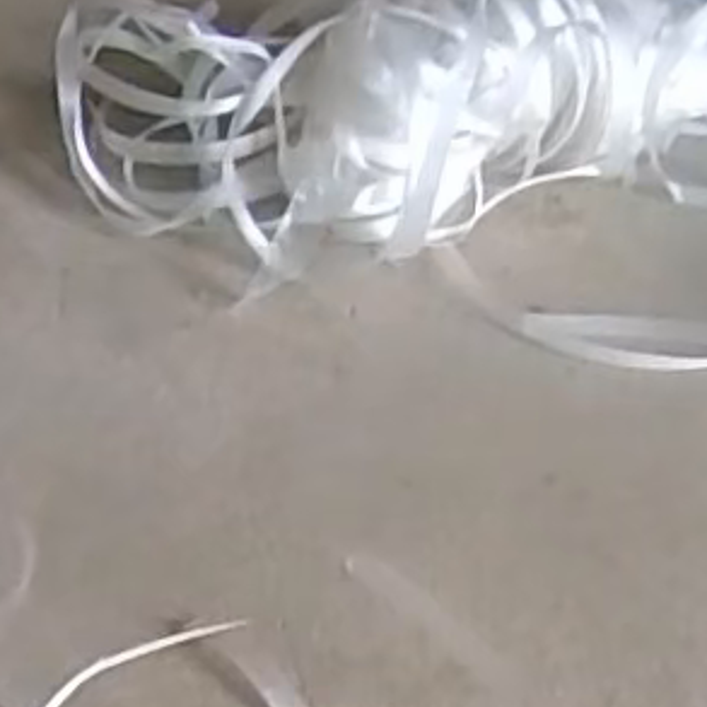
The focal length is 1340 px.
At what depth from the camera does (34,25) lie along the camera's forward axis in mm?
851

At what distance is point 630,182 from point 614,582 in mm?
307

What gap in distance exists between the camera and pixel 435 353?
0.627 m

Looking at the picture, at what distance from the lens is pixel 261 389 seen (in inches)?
23.43

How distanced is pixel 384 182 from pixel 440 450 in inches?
5.48

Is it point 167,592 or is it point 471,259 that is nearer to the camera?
point 167,592

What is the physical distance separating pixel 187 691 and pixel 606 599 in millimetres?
167

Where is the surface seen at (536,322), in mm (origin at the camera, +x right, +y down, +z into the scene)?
(87, -15, 646)

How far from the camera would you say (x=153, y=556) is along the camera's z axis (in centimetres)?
51.8

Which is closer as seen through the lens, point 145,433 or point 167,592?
point 167,592

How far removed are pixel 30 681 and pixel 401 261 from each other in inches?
11.50

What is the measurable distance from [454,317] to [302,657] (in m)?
0.216

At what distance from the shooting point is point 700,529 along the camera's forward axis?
0.556 metres

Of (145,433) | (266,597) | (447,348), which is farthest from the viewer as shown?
(447,348)

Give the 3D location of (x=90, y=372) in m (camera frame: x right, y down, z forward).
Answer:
(-0.118, 0.009, 0.598)

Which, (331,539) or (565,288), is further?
(565,288)

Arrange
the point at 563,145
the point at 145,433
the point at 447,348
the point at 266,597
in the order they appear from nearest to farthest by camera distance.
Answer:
the point at 266,597 < the point at 145,433 < the point at 447,348 < the point at 563,145

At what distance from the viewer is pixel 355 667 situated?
1.600 feet

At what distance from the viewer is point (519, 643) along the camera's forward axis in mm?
498

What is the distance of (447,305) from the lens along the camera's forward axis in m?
0.657

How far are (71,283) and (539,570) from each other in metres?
0.274

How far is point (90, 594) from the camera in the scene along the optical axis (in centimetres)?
50.1

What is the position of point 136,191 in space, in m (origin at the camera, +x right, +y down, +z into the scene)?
(-0.109, -0.081, 0.674)
